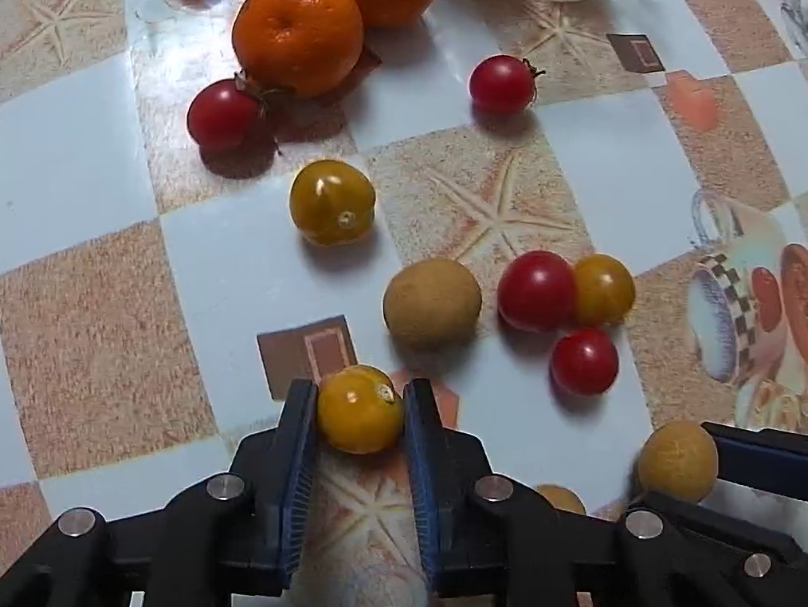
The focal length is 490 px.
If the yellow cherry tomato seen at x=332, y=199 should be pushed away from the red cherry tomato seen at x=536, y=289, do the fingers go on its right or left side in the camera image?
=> right
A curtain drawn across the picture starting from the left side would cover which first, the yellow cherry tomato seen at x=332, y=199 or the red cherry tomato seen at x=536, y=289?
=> the yellow cherry tomato
